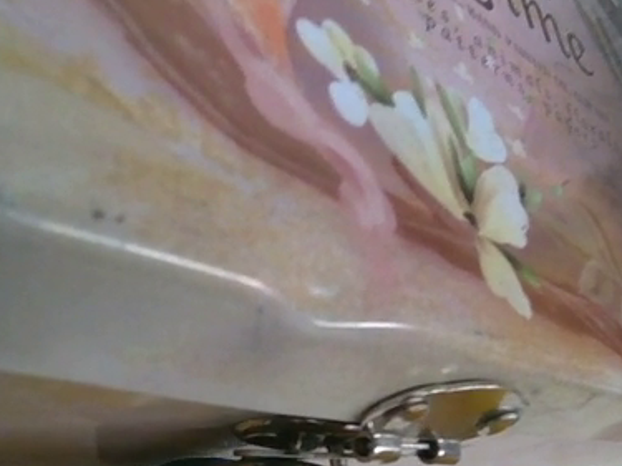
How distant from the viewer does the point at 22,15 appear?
0.04 m

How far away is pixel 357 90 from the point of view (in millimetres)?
67

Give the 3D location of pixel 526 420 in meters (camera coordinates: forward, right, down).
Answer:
(0.080, 0.027, 0.023)

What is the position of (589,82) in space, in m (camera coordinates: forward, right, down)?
(0.126, 0.052, -0.028)

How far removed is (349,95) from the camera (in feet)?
0.21

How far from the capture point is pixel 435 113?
0.08 meters

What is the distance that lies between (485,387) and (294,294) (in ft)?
0.09

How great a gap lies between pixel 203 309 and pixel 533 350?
0.04 metres

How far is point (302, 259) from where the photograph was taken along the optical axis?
49 mm

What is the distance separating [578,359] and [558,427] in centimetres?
1.7

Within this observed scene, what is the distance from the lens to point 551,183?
9.2cm

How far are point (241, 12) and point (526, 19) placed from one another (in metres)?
0.08

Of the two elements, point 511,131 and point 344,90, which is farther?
point 511,131

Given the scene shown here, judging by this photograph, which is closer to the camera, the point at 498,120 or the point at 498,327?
the point at 498,327

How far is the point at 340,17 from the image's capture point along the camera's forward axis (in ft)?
0.23

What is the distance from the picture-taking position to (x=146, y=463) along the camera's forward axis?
0.322 ft

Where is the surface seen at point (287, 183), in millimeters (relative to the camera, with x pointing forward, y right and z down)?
(52, -2, -4)

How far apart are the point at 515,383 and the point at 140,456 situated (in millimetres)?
55

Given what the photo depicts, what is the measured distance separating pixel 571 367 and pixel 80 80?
0.06 meters

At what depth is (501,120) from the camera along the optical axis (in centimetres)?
9.0
